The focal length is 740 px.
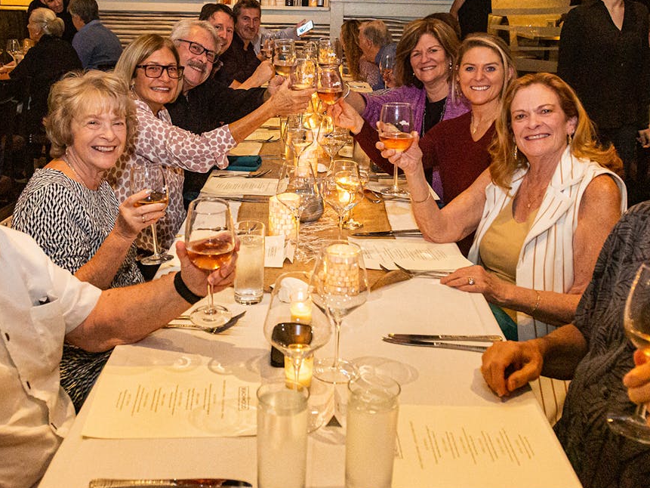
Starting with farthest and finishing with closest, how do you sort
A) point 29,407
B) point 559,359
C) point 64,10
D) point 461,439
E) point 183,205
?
point 64,10 → point 183,205 → point 559,359 → point 29,407 → point 461,439

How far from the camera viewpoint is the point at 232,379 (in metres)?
1.36

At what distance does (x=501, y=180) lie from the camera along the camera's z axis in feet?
7.81

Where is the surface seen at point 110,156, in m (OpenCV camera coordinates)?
(-0.65, -0.26, 2.24)

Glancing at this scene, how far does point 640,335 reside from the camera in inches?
44.0

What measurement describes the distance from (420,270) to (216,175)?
1.41m

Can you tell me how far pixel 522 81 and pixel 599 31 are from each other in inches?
91.4

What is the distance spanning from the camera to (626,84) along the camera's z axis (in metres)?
4.43

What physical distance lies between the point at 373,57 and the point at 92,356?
15.9 feet

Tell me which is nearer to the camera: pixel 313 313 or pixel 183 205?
pixel 313 313

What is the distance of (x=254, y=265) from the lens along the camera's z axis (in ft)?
5.58

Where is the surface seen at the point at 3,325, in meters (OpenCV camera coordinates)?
(-0.59, 0.15, 1.36)

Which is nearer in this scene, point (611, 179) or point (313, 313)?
point (313, 313)

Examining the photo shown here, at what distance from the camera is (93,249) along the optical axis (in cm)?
208

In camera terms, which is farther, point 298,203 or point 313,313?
point 298,203

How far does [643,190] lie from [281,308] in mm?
3995

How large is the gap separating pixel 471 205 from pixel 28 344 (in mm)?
1529

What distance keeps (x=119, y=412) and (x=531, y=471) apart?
658 mm

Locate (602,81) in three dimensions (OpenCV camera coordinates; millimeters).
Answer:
(1629, -958, 4402)

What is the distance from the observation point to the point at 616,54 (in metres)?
4.33

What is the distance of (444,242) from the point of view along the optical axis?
233cm

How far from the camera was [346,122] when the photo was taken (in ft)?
10.8

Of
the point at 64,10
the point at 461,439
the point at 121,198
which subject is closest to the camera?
the point at 461,439
